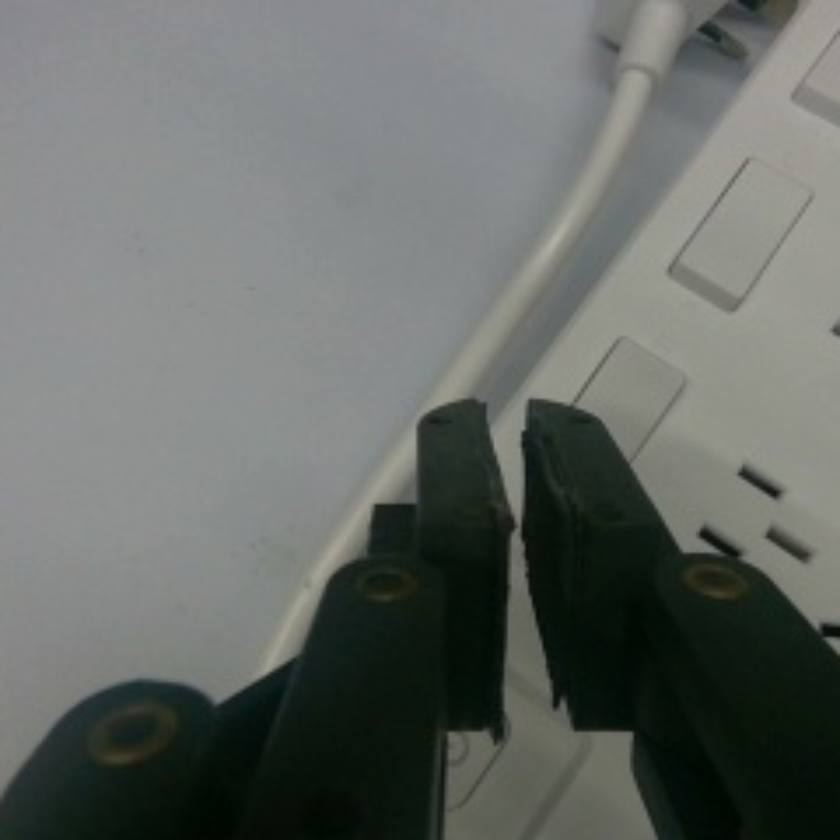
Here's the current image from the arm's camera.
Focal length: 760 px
[request] Turning the camera which way, right or left, would succeed in moving the switch at pixel (729, 253) toward the centre of the frame?
[reply] right
[request] A puck slides from the switch at pixel (729, 253) horizontally toward the right border of the image. Will it go over the image's central vertical line?
[reply] no
